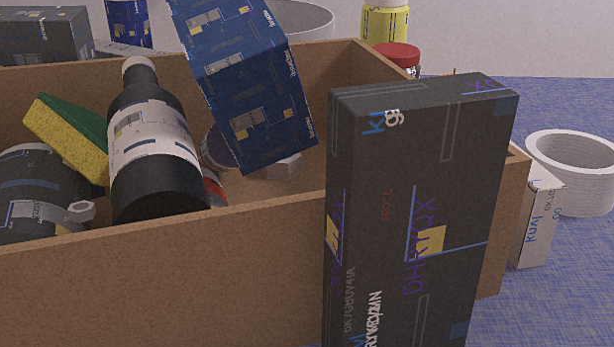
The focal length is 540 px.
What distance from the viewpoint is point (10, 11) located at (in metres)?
0.532

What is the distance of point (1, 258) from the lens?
10.54 inches

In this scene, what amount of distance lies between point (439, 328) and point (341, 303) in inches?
3.06

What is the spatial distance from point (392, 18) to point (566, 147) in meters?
0.264

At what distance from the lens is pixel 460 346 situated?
1.180 ft

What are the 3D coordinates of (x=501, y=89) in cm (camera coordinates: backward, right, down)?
(-27.4, 10.0, -4.3)

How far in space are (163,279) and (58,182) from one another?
0.158 meters

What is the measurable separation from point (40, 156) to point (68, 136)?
2.6 centimetres

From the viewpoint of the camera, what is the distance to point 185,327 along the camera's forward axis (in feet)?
1.075

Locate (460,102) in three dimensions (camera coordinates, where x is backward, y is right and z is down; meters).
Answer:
(-0.260, 0.075, -0.035)

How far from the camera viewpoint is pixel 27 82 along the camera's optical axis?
20.01 inches

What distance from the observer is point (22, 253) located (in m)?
0.270

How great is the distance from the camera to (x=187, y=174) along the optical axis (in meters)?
0.338

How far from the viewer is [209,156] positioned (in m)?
0.487
